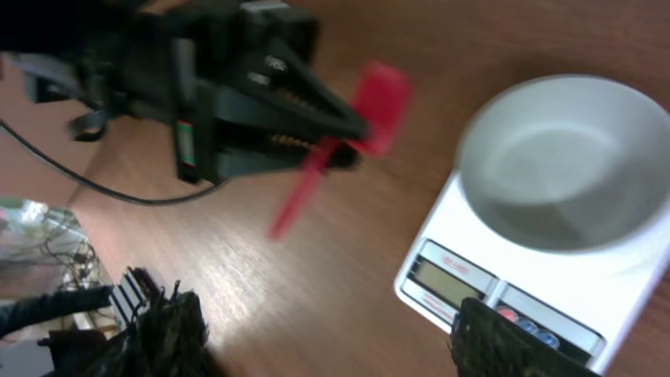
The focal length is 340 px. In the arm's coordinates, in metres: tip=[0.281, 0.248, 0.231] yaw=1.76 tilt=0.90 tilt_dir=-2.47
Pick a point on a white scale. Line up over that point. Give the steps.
White scale: pixel (573, 296)
Where the gripper would land: (474, 309)
Gap right in the image: about 0.071 m
Gap up in the image: about 0.009 m
Image right, in the arm's axes = (cos(yaw), sin(yaw)) = (cos(1.76), sin(1.76)) = (-0.188, 0.982)
Image up, in the arm's axes = (-sin(yaw), cos(yaw)) = (-0.982, -0.188)
Move = gap right * image right + gap up * image up = 0.071 * (-0.188, 0.982) + 0.009 * (-0.982, -0.188) = (-0.022, 0.068) m
New position = tip + move = (0.281, 0.248) + (-0.022, 0.068) = (0.259, 0.316) m
Length of the move = sqrt((-0.022)^2 + 0.068^2) = 0.071 m
Already lined up (within 0.02 m)? 0.071 >= 0.02, so no
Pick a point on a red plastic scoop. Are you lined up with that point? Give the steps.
Red plastic scoop: pixel (382, 97)
Where the gripper would land: (474, 309)
Gap right in the image: about -0.009 m
Gap up in the image: about 0.116 m
Image right, in the arm's axes = (cos(yaw), sin(yaw)) = (cos(1.76), sin(1.76)) = (-0.188, 0.982)
Image up, in the arm's axes = (-sin(yaw), cos(yaw)) = (-0.982, -0.188)
Move = gap right * image right + gap up * image up = -0.009 * (-0.188, 0.982) + 0.116 * (-0.982, -0.188) = (-0.112, -0.031) m
New position = tip + move = (0.281, 0.248) + (-0.112, -0.031) = (0.169, 0.217) m
Length of the move = sqrt((-0.112)^2 + (-0.031)^2) = 0.116 m
Lined up (within 0.02 m)? 0.116 >= 0.02, so no
